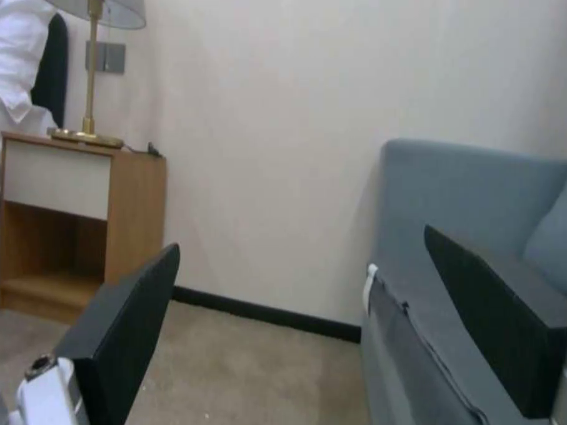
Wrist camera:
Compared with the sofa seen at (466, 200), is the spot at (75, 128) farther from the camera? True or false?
true
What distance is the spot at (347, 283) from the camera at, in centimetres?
Close to 116.1 cm.
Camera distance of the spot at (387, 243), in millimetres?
About 955 mm.
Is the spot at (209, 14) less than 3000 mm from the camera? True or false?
true
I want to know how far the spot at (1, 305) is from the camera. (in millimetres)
984 mm, roughly.
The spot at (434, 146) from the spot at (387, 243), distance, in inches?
approx 10.6 in
